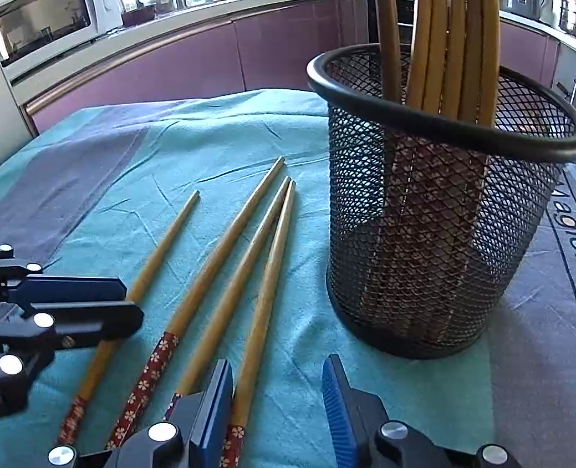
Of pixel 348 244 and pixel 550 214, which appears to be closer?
pixel 348 244

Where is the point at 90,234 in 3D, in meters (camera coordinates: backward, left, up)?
(-0.201, 0.131, 0.004)

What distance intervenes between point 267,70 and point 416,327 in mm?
1334

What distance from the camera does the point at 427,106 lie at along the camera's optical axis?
114mm

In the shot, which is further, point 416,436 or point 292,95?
point 292,95

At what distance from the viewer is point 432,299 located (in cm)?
10.3

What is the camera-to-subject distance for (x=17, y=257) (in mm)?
195

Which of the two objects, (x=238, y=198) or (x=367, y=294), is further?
(x=238, y=198)

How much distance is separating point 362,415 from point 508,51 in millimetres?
2388

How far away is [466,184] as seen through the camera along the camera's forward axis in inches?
2.87

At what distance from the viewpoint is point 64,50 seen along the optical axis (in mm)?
653

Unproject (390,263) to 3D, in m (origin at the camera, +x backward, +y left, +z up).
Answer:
(-0.103, -0.032, -0.009)

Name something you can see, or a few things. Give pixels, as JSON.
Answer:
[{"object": "black mesh cup", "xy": [433, 211]}]

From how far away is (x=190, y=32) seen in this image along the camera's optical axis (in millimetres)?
825

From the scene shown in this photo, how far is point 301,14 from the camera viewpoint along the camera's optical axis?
137.9 centimetres

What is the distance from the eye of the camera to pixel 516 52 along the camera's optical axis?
5.114 feet

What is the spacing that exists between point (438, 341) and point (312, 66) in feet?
0.350

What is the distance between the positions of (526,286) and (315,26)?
178.8 cm
